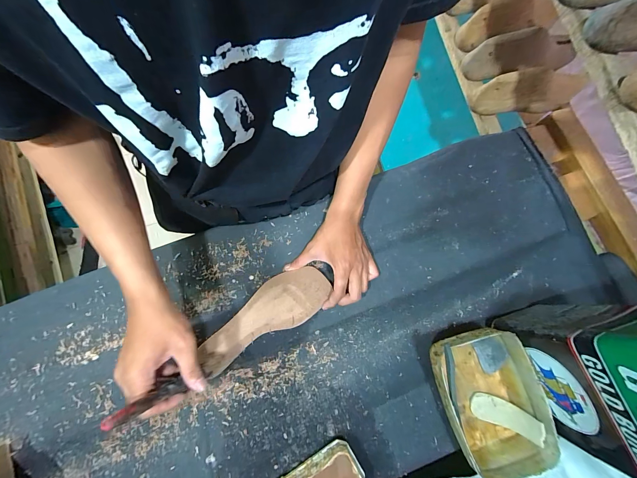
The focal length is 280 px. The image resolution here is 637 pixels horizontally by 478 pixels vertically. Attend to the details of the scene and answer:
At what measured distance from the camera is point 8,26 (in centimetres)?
15.1

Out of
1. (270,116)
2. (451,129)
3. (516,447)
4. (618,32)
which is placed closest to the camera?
(270,116)

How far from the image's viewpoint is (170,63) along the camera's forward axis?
0.185 meters

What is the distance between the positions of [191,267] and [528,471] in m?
0.561

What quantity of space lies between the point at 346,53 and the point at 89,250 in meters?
1.605

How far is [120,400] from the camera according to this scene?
1.399 ft

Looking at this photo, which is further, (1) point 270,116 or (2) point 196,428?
(2) point 196,428

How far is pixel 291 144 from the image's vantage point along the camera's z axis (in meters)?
0.290

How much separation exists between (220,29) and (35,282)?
1192 mm

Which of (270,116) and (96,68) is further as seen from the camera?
(270,116)

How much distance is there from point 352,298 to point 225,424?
0.937 feet

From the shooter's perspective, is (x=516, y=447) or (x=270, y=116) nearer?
(x=270, y=116)

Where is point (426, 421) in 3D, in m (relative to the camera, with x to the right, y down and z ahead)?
(0.165, 0.280, 0.423)

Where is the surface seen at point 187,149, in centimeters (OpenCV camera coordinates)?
(-13.1, -8.9, 27.5)

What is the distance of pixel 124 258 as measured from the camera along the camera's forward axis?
1.063ft

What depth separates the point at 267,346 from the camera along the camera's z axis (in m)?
0.446

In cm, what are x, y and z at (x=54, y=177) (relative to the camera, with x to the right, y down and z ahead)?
(-28.8, -6.7, 30.2)

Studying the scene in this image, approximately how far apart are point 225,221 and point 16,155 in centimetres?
120.2

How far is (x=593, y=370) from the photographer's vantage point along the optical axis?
0.284m

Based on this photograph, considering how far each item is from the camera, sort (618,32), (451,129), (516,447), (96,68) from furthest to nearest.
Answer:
(451,129) → (516,447) → (618,32) → (96,68)

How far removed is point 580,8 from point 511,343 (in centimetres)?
45.7

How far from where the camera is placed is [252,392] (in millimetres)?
452

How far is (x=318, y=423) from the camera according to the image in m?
0.429
